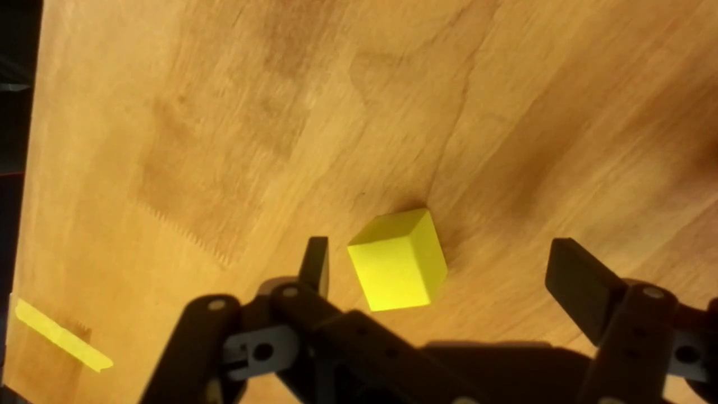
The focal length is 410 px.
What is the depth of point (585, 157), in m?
0.162
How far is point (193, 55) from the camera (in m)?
0.194
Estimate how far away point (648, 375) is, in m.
0.077
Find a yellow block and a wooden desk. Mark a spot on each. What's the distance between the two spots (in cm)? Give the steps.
Yellow block: pixel (398, 261), depth ≈ 17.1 cm
Wooden desk: pixel (314, 112), depth ≈ 18.7 cm
Gap across the image ≈ 7.5 cm
Depth gap = 18.7 − 17.1 = 1.6 cm
Straight-line distance = √(gap across the image² + depth gap²) = √(7.5² + 1.6²) = 7.7 cm
